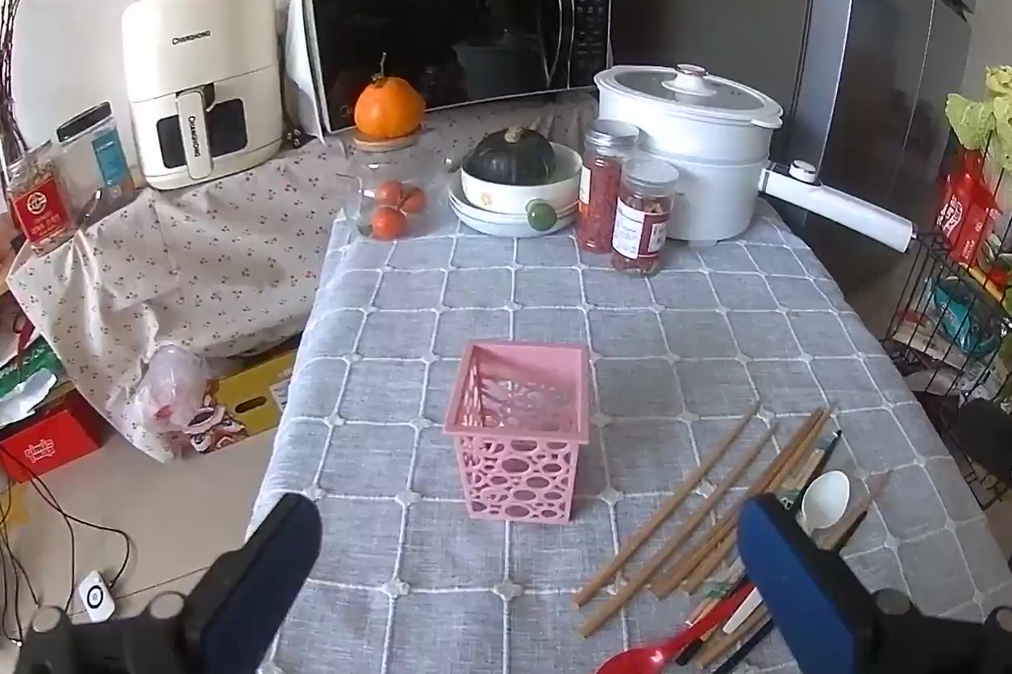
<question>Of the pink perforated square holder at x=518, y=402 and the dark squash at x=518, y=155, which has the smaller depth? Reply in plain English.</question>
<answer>Between the pink perforated square holder at x=518, y=402 and the dark squash at x=518, y=155, the one closer to the camera is the pink perforated square holder.</answer>
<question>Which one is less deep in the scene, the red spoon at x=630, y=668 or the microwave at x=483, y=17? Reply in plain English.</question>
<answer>Between the red spoon at x=630, y=668 and the microwave at x=483, y=17, the one closer to the camera is the red spoon.</answer>
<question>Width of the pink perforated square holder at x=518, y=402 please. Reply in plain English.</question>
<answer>The physical width of the pink perforated square holder at x=518, y=402 comes out to 7.7 cm.</answer>
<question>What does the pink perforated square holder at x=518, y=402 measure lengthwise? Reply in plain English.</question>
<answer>From one end to the other, the pink perforated square holder at x=518, y=402 is roughly 11.8 cm.</answer>
